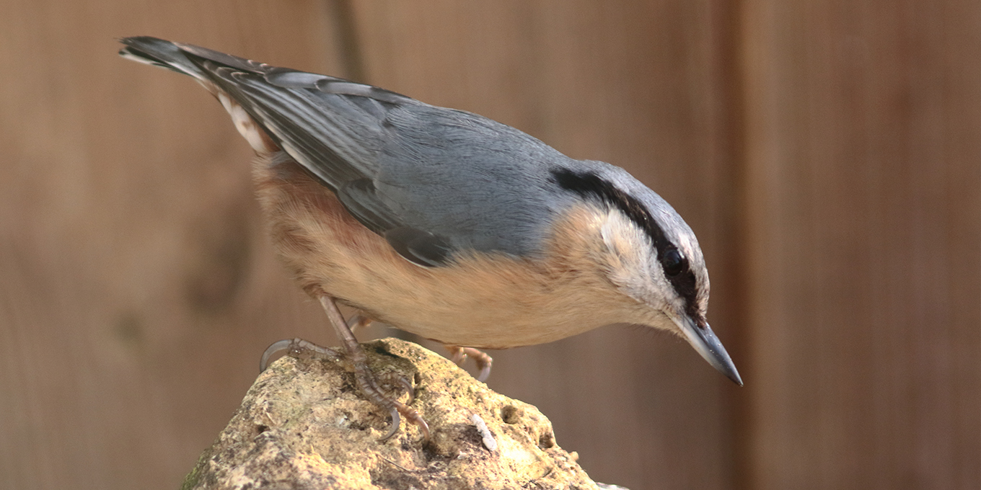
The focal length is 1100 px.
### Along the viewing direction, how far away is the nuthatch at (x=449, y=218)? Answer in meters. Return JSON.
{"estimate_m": 0.211}

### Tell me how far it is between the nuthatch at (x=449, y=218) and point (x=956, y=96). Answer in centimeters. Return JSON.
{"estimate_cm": 11.9}

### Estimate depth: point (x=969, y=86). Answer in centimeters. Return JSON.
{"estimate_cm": 24.1}

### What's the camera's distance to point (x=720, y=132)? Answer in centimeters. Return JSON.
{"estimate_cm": 26.3}

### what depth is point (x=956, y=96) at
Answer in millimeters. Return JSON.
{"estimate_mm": 243}

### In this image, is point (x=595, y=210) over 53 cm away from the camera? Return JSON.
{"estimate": false}

